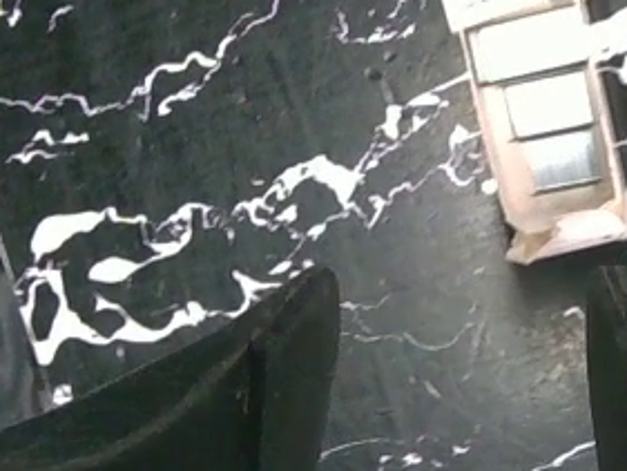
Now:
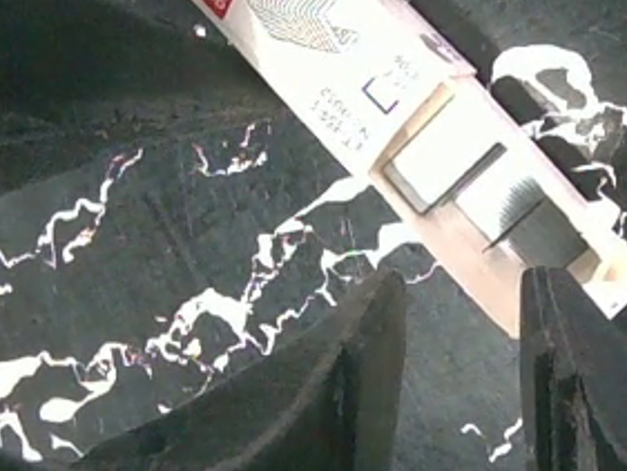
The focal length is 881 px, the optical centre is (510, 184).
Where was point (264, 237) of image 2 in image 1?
[393, 108]
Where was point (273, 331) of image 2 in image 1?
[382, 203]
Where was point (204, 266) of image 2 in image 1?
[320, 132]
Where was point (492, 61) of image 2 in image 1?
out of view
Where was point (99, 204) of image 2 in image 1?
[213, 59]
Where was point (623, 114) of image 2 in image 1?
out of view
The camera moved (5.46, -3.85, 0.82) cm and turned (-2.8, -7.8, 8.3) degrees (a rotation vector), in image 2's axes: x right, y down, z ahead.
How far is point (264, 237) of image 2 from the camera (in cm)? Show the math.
Same point in image 1: (393, 108)
Lens distortion: small
Corrected for the turn = (393, 108) rotated by (2.8, 7.8, -8.3) degrees = (500, 74)
Disparity in x = 500 - 264 = 236 px
Pixels from centre = 500 - 510 = -10 px
Depth = (focal length * move right - pixels from centre * move ahead) / disparity = (881 * 5.46 - (-10) * 0.82) / 236 = (4810.26 - (-8.2)) / 236 = 4818.46 / 236 = 20.4 cm
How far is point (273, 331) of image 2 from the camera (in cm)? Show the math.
Same point in image 1: (382, 203)
Lens distortion: small
Corrected for the turn = (382, 203) rotated by (2.8, 7.8, -8.3) degrees = (503, 170)
Disparity in x = 503 - 273 = 230 px
Pixels from centre = 503 - 510 = -7 px
Depth = (focal length * move right - pixels from centre * move ahead) / disparity = (881 * 5.46 - (-7) * 0.82) / 230 = (4810.26 - (-5.74)) / 230 = 4816 / 230 = 20.9 cm
